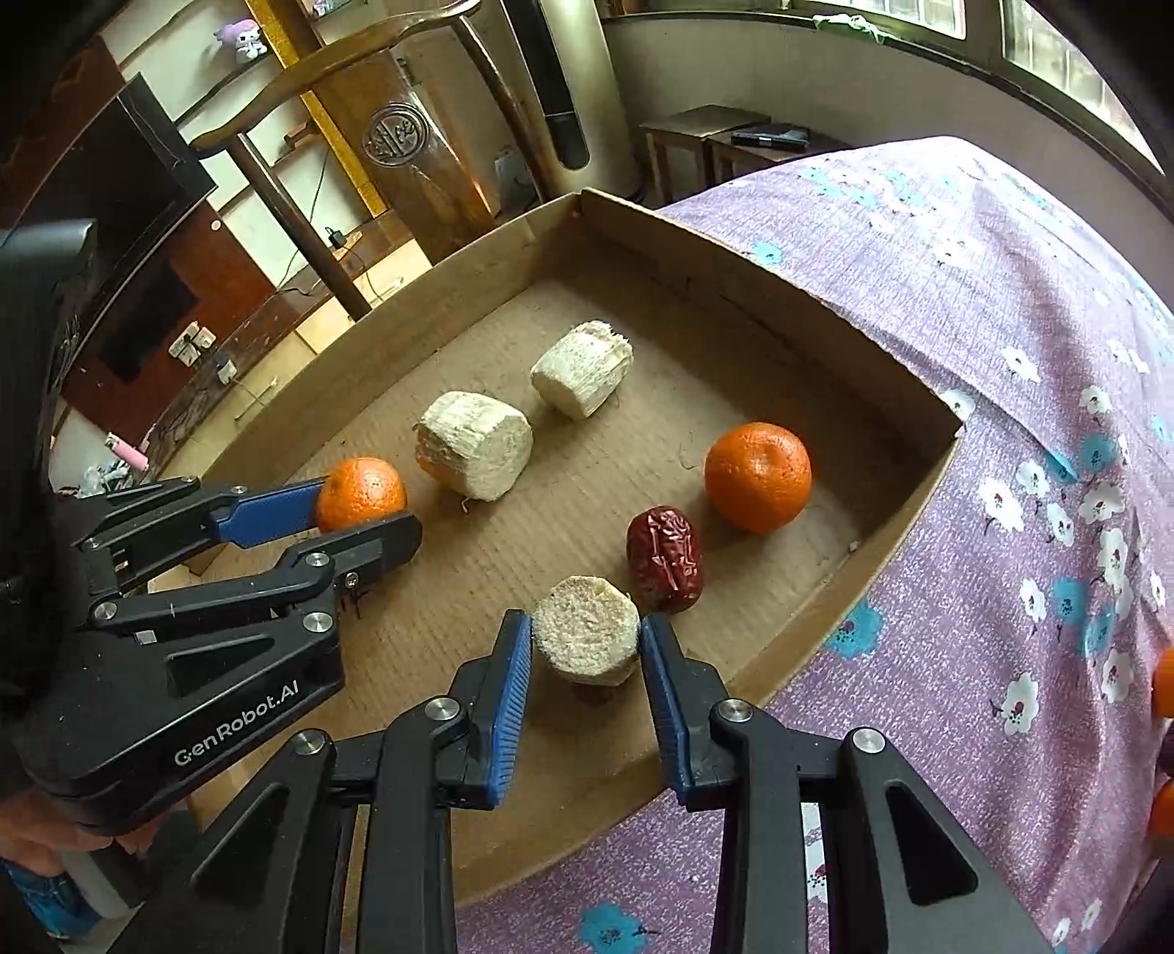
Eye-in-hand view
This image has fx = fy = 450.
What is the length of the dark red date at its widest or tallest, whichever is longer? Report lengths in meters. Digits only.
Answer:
0.030
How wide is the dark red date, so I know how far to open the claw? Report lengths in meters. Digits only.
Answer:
0.021
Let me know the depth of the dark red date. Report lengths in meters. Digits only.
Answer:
0.123
